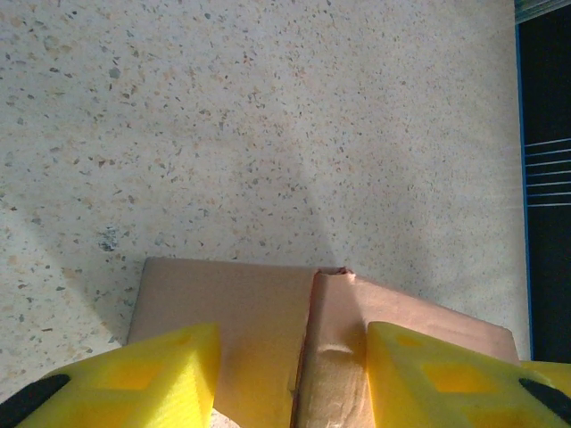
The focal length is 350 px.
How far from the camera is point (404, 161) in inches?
12.29

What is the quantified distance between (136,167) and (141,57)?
0.05 metres

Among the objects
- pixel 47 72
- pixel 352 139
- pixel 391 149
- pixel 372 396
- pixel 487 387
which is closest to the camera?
pixel 487 387

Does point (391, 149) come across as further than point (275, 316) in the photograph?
Yes

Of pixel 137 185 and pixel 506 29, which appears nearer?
pixel 137 185

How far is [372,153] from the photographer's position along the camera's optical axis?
278mm

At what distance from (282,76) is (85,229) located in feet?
0.47

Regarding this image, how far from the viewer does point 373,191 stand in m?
0.28

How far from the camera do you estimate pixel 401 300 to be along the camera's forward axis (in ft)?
0.34

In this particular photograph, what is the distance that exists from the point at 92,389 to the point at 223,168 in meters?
0.13

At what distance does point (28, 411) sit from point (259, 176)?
156mm

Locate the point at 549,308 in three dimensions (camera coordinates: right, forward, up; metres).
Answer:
(0.460, 0.599, -0.165)

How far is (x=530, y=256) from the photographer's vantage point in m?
0.62

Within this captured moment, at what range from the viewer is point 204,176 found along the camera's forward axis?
0.574ft

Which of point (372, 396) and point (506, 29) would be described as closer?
point (372, 396)

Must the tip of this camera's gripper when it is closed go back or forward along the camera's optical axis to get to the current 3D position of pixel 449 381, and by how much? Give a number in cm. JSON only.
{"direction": "back", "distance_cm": 2.2}

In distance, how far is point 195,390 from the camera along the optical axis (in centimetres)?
7.3

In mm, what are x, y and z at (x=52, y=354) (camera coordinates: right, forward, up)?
(-87, 128, -53)

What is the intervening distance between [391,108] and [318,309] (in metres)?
0.26

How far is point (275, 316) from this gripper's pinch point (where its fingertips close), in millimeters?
10

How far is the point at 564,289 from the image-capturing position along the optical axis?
1.920 feet

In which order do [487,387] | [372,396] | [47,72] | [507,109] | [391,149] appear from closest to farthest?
[487,387] → [372,396] → [47,72] → [391,149] → [507,109]

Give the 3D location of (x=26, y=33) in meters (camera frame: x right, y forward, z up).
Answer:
(-0.096, 0.127, 0.067)

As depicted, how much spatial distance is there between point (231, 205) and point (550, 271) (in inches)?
25.66

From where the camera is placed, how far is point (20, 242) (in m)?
0.12

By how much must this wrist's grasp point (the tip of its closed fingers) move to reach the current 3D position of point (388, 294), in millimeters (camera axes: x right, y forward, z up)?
(28, 5, 11)

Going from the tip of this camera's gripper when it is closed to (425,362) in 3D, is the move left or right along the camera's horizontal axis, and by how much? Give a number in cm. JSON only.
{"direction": "right", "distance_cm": 2.7}
